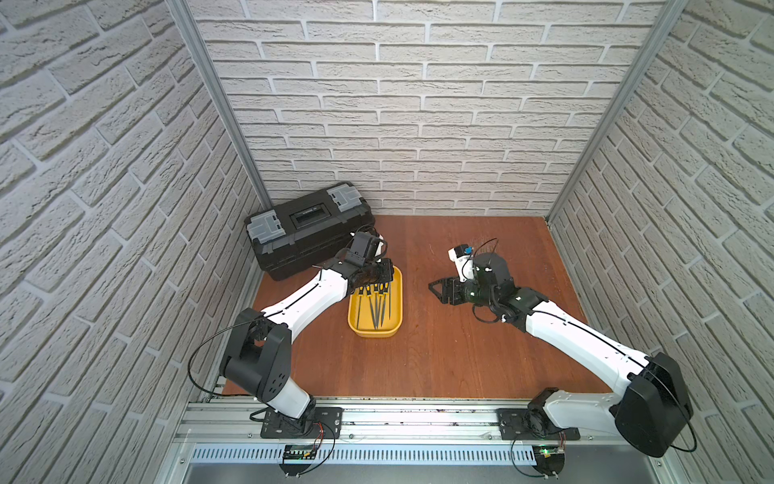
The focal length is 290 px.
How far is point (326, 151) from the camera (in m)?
1.036
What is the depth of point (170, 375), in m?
0.716
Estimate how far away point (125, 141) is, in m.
0.577
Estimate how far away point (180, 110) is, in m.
0.736
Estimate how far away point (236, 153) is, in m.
1.000
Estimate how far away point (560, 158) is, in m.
1.058
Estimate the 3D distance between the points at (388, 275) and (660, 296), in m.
0.700
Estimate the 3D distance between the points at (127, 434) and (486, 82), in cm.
122.1
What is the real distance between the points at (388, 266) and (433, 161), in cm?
48.3
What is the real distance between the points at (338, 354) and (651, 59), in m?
1.190
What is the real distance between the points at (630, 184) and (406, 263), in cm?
72.9
